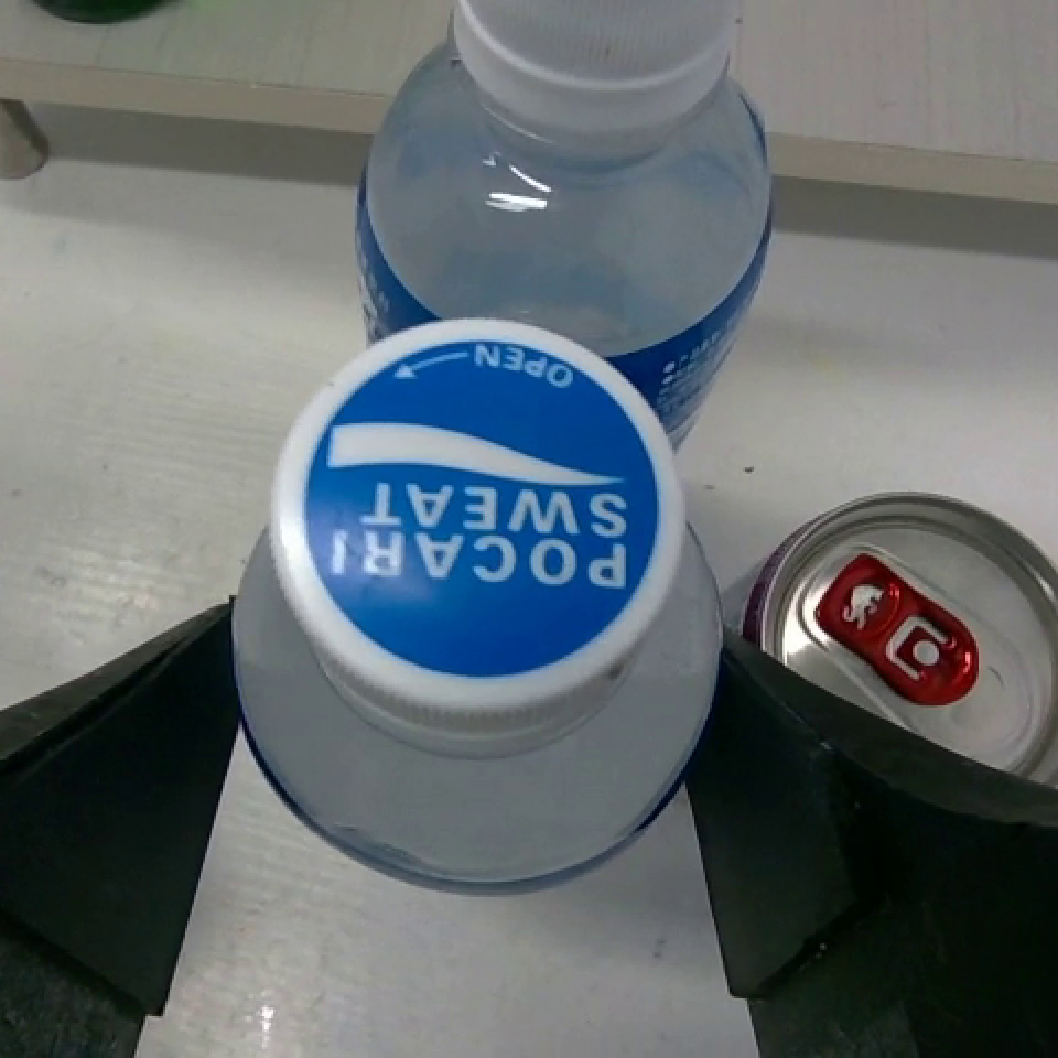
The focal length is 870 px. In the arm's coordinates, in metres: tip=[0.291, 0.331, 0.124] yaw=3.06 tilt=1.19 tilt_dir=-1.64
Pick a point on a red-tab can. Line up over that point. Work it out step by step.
Red-tab can: pixel (924, 629)
Where the gripper would land: (454, 632)
Offset right in the picture ≈ 0.073 m
Offset up in the picture ≈ -0.002 m
Picture right, in the arm's axes = (cos(yaw), sin(yaw)) = (cos(3.06), sin(3.06)) = (-0.997, 0.082)
Picture up, in the arm's axes = (-sin(yaw), cos(yaw)) = (-0.082, -0.997)
Move = offset right × picture right + offset up × picture up = 0.073 × (-0.997, 0.082) + (-0.002) × (-0.082, -0.997) = (-0.073, 0.008) m
Goal = tip + move = (0.291, 0.331) + (-0.073, 0.008) = (0.218, 0.339) m
Length of the move = √((-0.073)² + 0.008²) = 0.073 m
Lined up before the move (within 0.02 m)? 0.073 ≥ 0.02, so no
